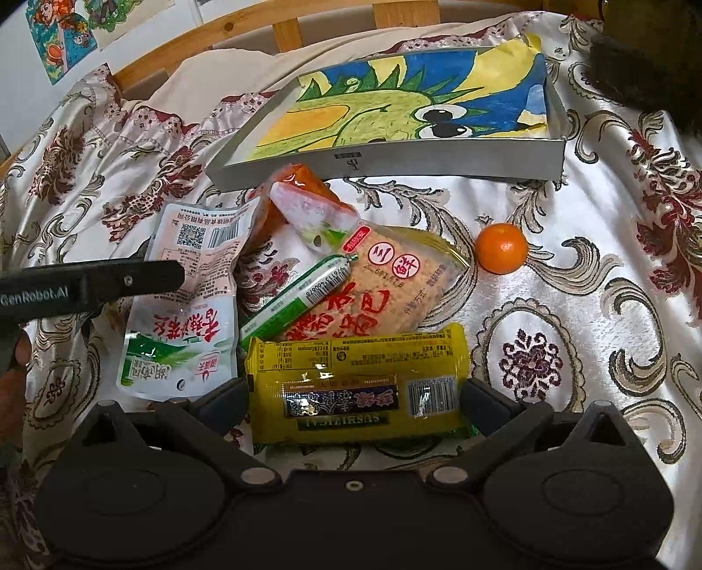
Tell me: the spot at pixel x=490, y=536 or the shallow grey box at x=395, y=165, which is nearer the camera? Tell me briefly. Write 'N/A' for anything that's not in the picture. The spot at pixel x=490, y=536 is in front.
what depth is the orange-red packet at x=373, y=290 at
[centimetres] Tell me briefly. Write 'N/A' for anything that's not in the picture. Estimated at 18.8 centimeters.
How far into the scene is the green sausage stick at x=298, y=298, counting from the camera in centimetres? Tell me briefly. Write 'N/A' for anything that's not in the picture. It's 19.0 centimeters away.
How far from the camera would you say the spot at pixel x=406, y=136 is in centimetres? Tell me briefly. Around 28.2 centimeters.
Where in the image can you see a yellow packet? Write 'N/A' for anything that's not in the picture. x=356, y=373
